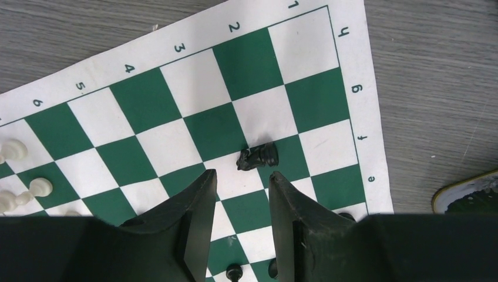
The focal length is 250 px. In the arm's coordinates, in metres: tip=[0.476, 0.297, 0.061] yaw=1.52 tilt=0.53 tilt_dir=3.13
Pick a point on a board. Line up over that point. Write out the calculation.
Board: at (251, 76)
Going straight down, the gripper lands at: (243, 150)
Gap right in the image ≈ 0.006 m
Gap up in the image ≈ 0.053 m
Image right, in the arm's axes = (cos(yaw), sin(yaw)) = (cos(1.52), sin(1.52)) = (0.051, 0.999)
Image up, in the arm's axes = (-sin(yaw), cos(yaw)) = (-0.999, 0.051)
Move = gap right × image right + gap up × image up = 0.006 × (0.051, 0.999) + 0.053 × (-0.999, 0.051) = (-0.053, 0.009) m
New position = tip + move = (0.476, 0.297) + (-0.053, 0.009) = (0.423, 0.306) m
Distance to move = √((-0.053)² + 0.009²) = 0.054 m
Lined up before the move (within 0.02 m)? 0.054 ≥ 0.02, so no
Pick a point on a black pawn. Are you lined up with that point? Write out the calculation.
Black pawn: at (234, 269)
Going straight down, the gripper lands at: (243, 150)
Gap right in the image ≈ -0.009 m
Gap up in the image ≈ -0.118 m
Image right, in the arm's axes = (cos(yaw), sin(yaw)) = (cos(1.52), sin(1.52)) = (0.051, 0.999)
Image up, in the arm's axes = (-sin(yaw), cos(yaw)) = (-0.999, 0.051)
Move = gap right × image right + gap up × image up = -0.009 × (0.051, 0.999) + (-0.118) × (-0.999, 0.051) = (0.117, -0.015) m
New position = tip + move = (0.476, 0.297) + (0.117, -0.015) = (0.593, 0.282) m
Distance to move = √(0.117² + (-0.015)²) = 0.118 m
Lined up (within 0.02 m)? 0.118 ≥ 0.02, so no
